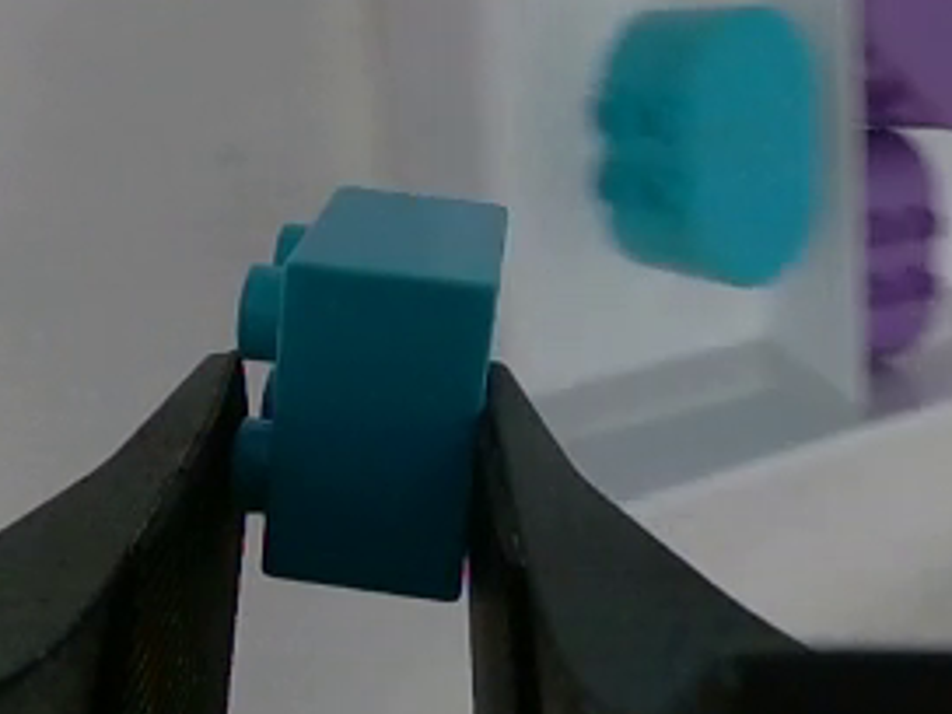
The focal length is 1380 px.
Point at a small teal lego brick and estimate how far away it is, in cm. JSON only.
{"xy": [383, 383], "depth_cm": 12.6}
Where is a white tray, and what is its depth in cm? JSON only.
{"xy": [803, 397], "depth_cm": 33.6}
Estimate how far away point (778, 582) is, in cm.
36.7
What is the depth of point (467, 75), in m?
0.30
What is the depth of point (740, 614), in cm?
8.0
